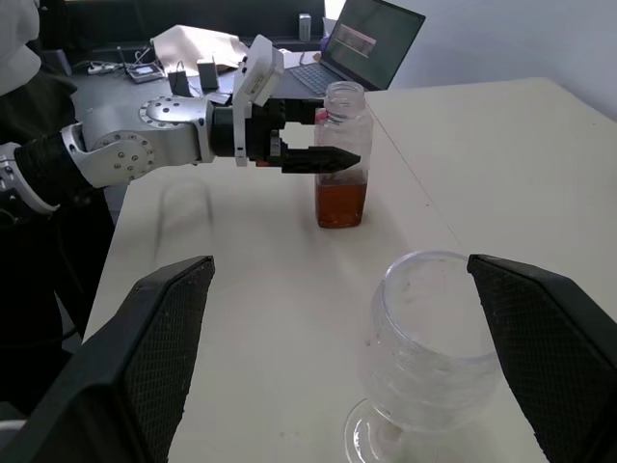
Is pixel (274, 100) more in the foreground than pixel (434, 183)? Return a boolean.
True
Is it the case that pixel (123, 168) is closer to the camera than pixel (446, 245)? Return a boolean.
True
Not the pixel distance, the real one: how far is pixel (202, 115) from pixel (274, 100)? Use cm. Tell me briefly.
A straight line from pixel (202, 115) to pixel (274, 100) would be 6.8 cm long.
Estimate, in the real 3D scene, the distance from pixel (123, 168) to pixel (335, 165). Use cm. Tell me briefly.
A string stretched from pixel (123, 168) to pixel (335, 165) would measure 19.8 cm.
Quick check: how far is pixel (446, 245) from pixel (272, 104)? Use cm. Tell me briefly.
The distance of pixel (446, 245) from pixel (272, 104) is about 25.4 cm.
